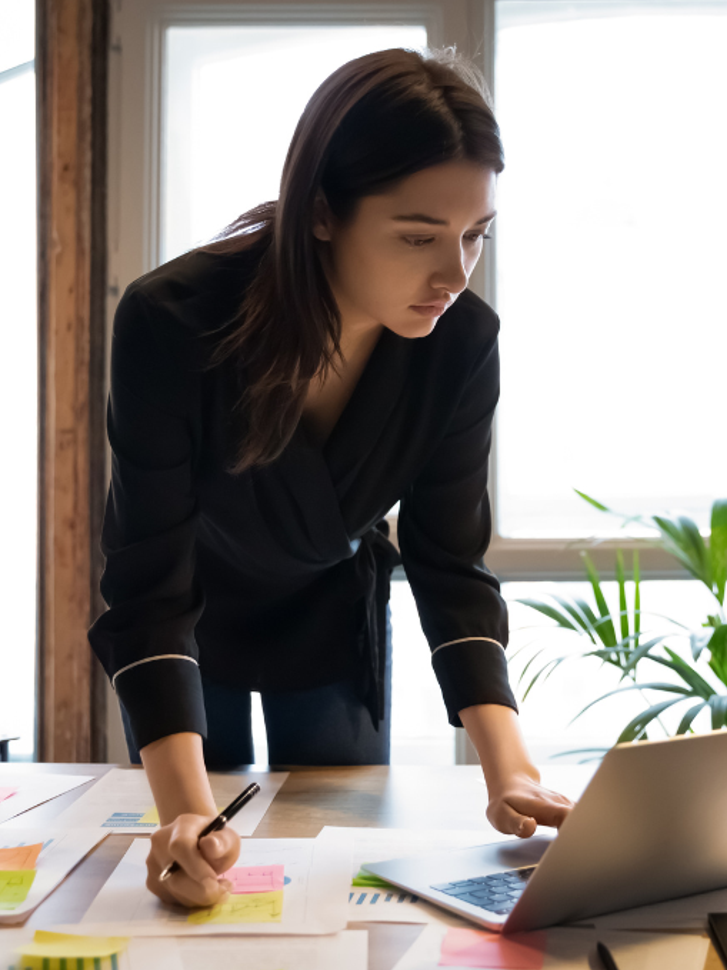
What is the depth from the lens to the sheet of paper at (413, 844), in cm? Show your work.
Opposite edges: (318, 835), (496, 840)
Physical span parallel to the image plane ~ 16.7 cm
Span in pixels = sqrt((496 - 318)**2 + (840 - 835)**2) = 178 px
Focal length ~ 1050 px
Depth = focal length * physical span / span in pixels = 1050 * 16.7 / 178 = 98.5 cm
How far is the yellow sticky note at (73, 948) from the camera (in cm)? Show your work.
Opposite edges: (18, 947), (114, 954)
Physical span parallel to the image plane ~ 7.2 cm
Span in pixels = sqrt((114 - 18)**2 + (954 - 947)**2) = 96 px
Depth = focal length * physical span / span in pixels = 1050 * 7.2 / 96 = 78.8 cm
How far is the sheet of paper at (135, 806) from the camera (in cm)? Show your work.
Opposite edges: (15, 818), (259, 822)
Physical span parallel to the image plane ~ 26.9 cm
Span in pixels = sqrt((259 - 15)**2 + (822 - 818)**2) = 244 px
Depth = focal length * physical span / span in pixels = 1050 * 26.9 / 244 = 115.8 cm
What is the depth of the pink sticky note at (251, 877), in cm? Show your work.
Opposite edges: (226, 878), (284, 875)
Physical span parallel to the image plane ~ 5.0 cm
Span in pixels = sqrt((284 - 226)**2 + (878 - 875)**2) = 58 px
Depth = focal length * physical span / span in pixels = 1050 * 5.0 / 58 = 90.5 cm
